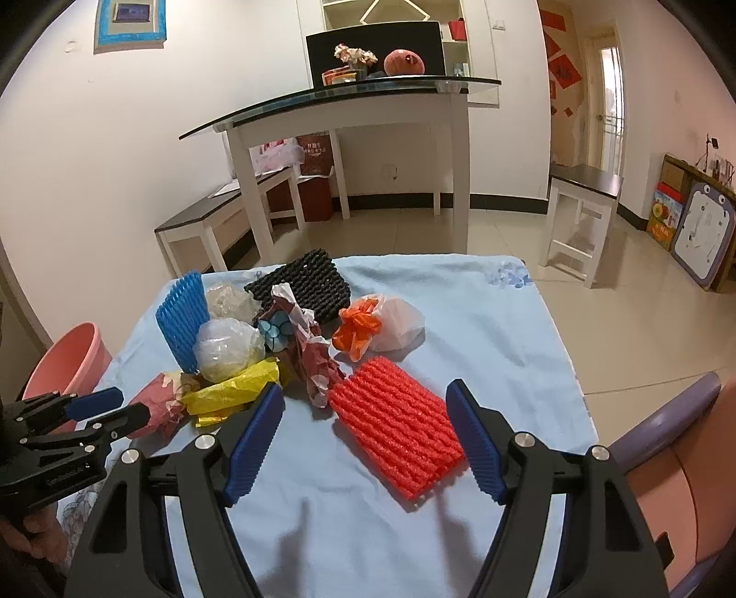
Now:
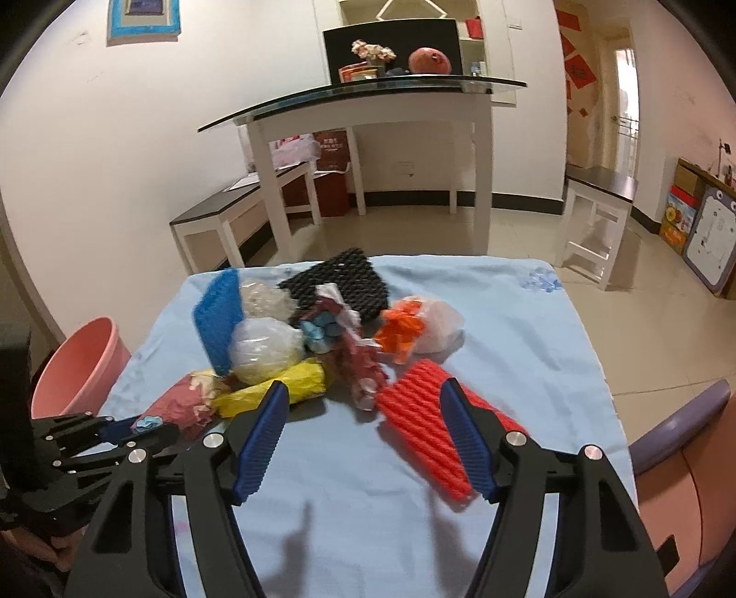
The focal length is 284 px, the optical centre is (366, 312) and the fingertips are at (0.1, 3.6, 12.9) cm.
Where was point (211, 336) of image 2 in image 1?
[174, 336]
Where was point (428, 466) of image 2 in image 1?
[375, 463]
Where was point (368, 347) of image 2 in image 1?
[318, 344]
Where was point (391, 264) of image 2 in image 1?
[358, 265]
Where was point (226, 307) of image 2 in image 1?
[189, 309]
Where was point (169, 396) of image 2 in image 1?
[144, 394]
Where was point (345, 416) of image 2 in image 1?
[303, 414]
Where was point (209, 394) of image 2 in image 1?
[179, 390]
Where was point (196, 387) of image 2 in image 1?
[168, 384]
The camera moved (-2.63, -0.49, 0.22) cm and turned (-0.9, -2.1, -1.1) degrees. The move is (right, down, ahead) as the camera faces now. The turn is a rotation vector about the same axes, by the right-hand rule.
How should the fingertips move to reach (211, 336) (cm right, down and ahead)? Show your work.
Same point in image 1: (174, 336)
Lens distortion: too large to triangulate
Depth by eye ≈ 18.1 cm
Right of the camera ≈ -11.1 cm
Down from the camera ≈ 1.8 cm
Offset = (right, down, depth) − fingertips = (-11.1, 1.8, 18.1) − (0.1, 3.6, 12.9) = (-11.2, -1.8, 5.2) cm
Between the fingers? no
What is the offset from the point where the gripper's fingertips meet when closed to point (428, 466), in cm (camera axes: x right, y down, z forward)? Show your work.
Same point in image 1: (375, 463)
Lens distortion: too large to triangulate
Depth by eye ≈ 14.7 cm
Right of the camera ≈ 3.6 cm
Down from the camera ≈ 9.1 cm
Offset = (right, down, depth) − fingertips = (3.6, 9.1, 14.7) − (0.1, 3.6, 12.9) = (3.5, 5.5, 1.8) cm
Between the fingers? no
